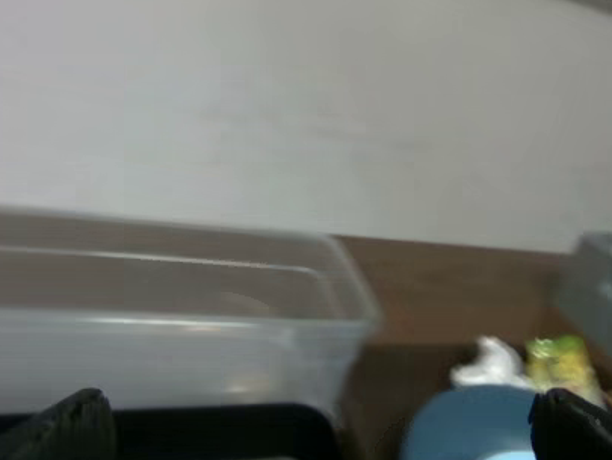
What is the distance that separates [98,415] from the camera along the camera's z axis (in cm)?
9.1

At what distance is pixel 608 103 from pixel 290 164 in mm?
475

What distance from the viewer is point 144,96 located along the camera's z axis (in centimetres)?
54.6

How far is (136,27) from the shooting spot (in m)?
0.517

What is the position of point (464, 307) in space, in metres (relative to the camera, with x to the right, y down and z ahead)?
(0.184, 0.090, 0.560)

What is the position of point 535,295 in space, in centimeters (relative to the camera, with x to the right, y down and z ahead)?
(30.0, 8.6, 62.8)

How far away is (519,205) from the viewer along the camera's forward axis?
2.423 feet

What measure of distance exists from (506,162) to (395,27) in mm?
262

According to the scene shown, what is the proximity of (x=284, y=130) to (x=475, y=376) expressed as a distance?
0.356 m

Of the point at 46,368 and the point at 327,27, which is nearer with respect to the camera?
the point at 46,368

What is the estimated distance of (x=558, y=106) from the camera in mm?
679

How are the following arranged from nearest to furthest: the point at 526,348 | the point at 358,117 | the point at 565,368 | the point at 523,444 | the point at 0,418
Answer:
the point at 0,418 → the point at 523,444 → the point at 565,368 → the point at 526,348 → the point at 358,117

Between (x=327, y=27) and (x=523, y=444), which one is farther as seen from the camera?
(x=327, y=27)

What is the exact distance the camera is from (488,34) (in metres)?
0.610

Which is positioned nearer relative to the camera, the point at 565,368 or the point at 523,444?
the point at 523,444

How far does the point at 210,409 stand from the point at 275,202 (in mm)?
368

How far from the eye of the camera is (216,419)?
304 millimetres

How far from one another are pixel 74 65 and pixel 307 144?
10.57 inches

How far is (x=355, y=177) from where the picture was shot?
2.133ft

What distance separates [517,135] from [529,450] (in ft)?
1.520

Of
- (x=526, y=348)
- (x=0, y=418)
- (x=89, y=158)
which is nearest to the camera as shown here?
(x=0, y=418)

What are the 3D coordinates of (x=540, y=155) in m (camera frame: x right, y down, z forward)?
(0.343, -0.109, 0.707)

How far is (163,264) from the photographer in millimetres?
396
